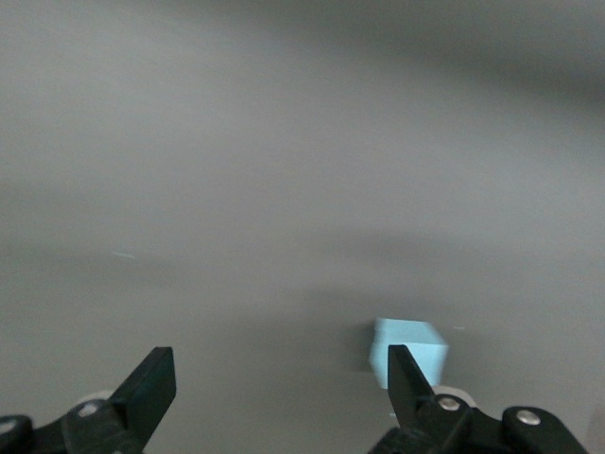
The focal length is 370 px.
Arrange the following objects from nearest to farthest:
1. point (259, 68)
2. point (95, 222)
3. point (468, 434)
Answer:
1. point (468, 434)
2. point (259, 68)
3. point (95, 222)

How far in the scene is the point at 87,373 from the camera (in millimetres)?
456

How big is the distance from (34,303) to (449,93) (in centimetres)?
53.9

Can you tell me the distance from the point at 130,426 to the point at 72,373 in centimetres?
42.8

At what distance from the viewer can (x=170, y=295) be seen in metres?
0.439

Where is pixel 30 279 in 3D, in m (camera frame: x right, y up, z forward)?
(-0.321, -0.057, 0.424)

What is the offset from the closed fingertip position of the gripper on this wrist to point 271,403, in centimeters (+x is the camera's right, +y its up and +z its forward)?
(-3.4, -16.5, 31.7)

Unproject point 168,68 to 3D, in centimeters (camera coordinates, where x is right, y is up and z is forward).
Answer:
(-14.4, 17.1, 38.3)

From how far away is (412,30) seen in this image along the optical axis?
1.276 ft

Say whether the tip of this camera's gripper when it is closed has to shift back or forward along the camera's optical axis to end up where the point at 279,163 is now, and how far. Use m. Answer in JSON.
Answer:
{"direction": "forward", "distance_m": 0.248}

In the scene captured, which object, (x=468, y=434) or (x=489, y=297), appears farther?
(x=489, y=297)

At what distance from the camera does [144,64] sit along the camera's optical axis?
1.249 feet

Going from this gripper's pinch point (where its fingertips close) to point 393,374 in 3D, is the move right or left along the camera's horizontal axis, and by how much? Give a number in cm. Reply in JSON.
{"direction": "right", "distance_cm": 4.5}

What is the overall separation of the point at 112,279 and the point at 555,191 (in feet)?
1.779

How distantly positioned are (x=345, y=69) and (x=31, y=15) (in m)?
0.321

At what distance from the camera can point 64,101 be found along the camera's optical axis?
384 millimetres

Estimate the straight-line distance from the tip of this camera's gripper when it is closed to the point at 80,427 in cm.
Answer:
8.3

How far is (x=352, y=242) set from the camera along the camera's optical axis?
1.439 feet

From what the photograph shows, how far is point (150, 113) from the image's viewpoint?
39.2 centimetres

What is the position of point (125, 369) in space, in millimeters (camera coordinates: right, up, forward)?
(-227, -174, 457)

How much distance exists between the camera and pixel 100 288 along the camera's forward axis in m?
0.432

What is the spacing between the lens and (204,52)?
382 mm

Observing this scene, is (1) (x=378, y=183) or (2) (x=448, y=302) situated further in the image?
(2) (x=448, y=302)

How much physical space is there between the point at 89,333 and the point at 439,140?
0.476 meters

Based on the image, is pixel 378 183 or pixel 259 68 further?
pixel 378 183

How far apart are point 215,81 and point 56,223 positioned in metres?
0.241

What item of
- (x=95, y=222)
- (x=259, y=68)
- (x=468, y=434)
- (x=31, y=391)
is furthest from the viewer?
(x=31, y=391)
